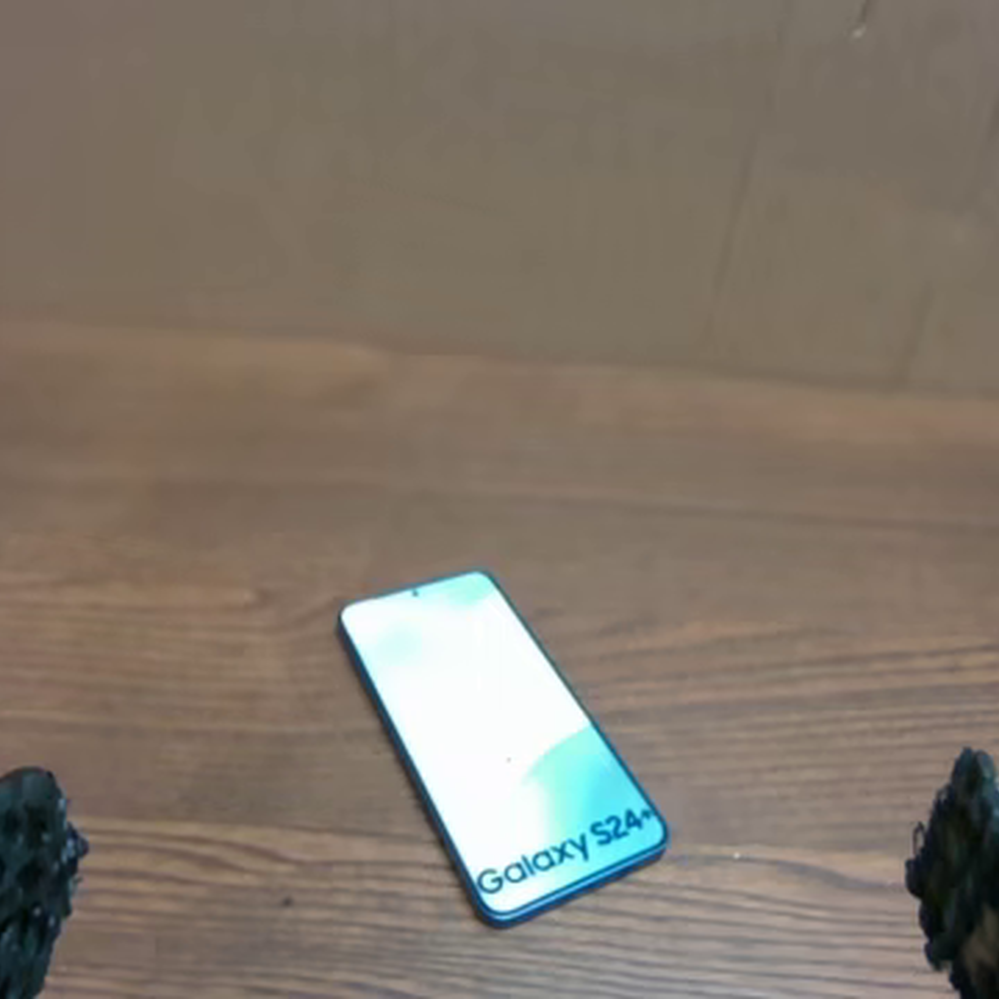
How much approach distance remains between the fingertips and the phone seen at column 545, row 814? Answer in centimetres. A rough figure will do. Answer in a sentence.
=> The axial distance from the jaws to the phone seen at column 545, row 814 is 17 cm.
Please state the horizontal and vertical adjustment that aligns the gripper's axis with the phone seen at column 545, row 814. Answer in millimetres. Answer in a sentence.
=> The sideways and vertical offset from the gripper's axis to the phone seen at column 545, row 814 is 12 mm right and 169 mm down.
